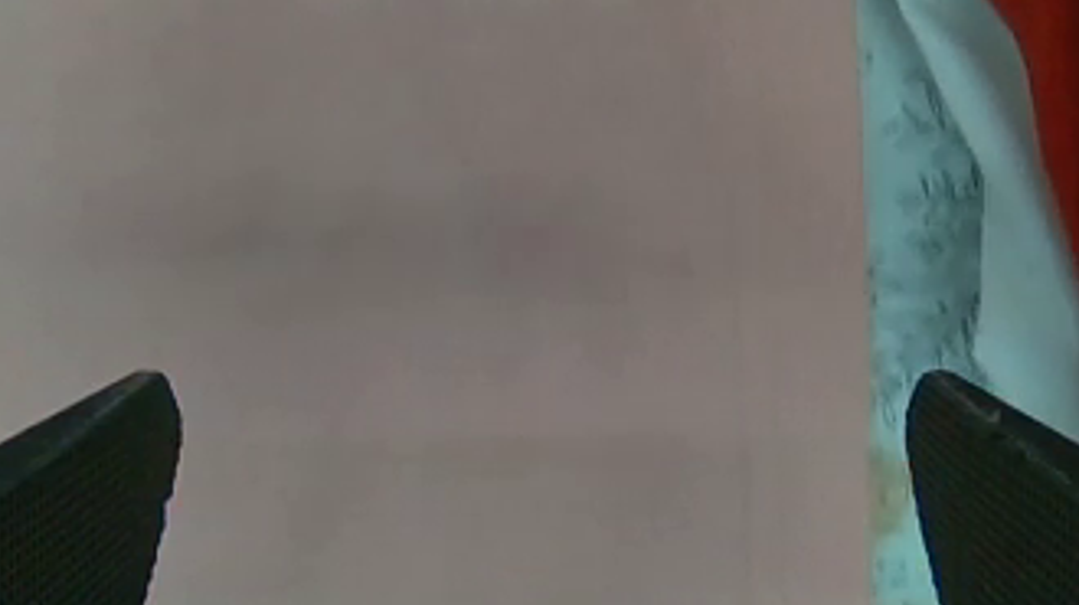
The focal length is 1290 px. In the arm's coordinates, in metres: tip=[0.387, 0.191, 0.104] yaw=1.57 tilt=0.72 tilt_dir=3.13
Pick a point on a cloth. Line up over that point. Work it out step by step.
Cloth: pixel (429, 129)
Going straight down, the gripper lands at: (542, 269)
Gap right in the image ~ -0.020 m
Gap up in the image ~ 0.026 m
Image right, in the arm's axes = (cos(yaw), sin(yaw)) = (cos(1.57), sin(1.57)) = (0.001, 1.000)
Image up, in the arm's axes = (-sin(yaw), cos(yaw)) = (-1.000, 0.001)
Move = gap right * image right + gap up * image up = -0.020 * (0.001, 1.000) + 0.026 * (-1.000, 0.001) = (-0.026, -0.020) m
Goal = tip + move = (0.387, 0.191) + (-0.026, -0.020) = (0.361, 0.171) m
Length of the move = sqrt((-0.026)**2 + (-0.020)**2) = 0.033 m
Lined up already (within 0.02 m)? 0.033 >= 0.02, so no
